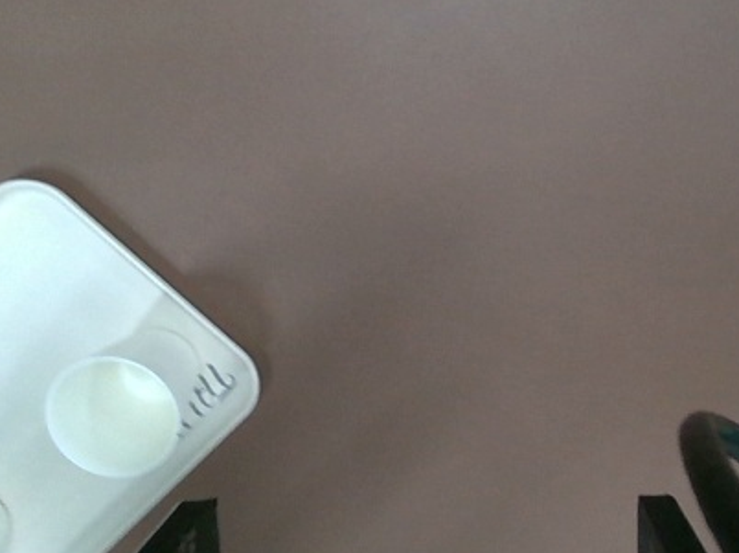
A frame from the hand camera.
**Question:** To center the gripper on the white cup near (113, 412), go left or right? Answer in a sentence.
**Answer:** The side of the gripper that the white cup near (113, 412) is on is the left.

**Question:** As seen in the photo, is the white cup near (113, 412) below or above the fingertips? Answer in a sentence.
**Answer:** In the photo, the white cup near (113, 412) is above the fingertips.

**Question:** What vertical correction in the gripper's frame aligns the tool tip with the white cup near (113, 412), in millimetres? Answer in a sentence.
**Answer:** The TCP, moving up or down in the tool frame to center on the white cup near (113, 412), needs to go 71 millimetres down.

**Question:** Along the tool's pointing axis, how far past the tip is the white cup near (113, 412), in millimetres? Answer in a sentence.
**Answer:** To be level with the white cup near (113, 412), the gripper must still advance 263 millimetres.

